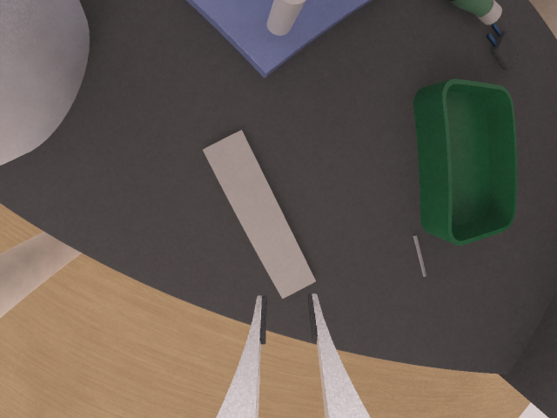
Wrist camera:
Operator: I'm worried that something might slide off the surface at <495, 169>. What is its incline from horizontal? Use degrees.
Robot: 90 degrees
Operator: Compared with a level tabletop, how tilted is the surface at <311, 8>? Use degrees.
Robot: 0 degrees
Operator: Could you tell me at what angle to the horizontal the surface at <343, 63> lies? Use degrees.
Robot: 0 degrees
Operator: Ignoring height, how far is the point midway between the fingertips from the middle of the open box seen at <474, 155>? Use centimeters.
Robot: 19.9 cm
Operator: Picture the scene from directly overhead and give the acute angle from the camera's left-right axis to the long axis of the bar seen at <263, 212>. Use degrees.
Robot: 64 degrees
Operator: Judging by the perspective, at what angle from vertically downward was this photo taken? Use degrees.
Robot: 14 degrees
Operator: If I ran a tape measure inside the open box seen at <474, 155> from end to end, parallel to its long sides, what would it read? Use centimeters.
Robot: 12.9 cm
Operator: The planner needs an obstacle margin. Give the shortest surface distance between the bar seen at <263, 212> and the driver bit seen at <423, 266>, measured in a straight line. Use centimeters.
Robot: 9.8 cm
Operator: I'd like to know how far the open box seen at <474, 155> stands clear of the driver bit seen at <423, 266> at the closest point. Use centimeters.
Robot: 1.0 cm
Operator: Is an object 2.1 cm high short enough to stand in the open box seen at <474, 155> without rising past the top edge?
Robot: yes
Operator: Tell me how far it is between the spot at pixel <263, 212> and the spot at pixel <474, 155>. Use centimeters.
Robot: 21.4 cm
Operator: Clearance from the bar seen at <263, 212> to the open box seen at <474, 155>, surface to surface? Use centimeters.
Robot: 11.1 cm
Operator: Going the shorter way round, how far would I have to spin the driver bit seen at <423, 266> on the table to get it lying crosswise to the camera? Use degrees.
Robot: 65 degrees
